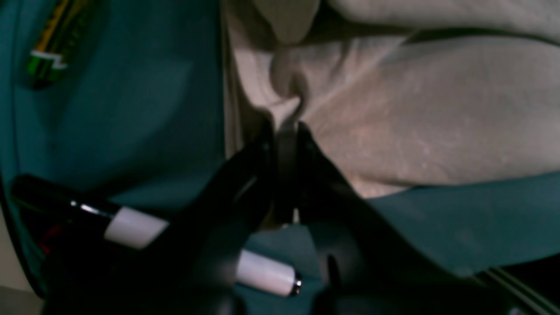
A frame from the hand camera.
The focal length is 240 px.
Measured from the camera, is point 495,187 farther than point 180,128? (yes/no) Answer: Yes
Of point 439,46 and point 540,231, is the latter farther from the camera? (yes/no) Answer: Yes
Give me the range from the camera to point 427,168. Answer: Around 137 millimetres
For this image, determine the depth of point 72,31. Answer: Around 98 millimetres
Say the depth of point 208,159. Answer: Around 124 millimetres
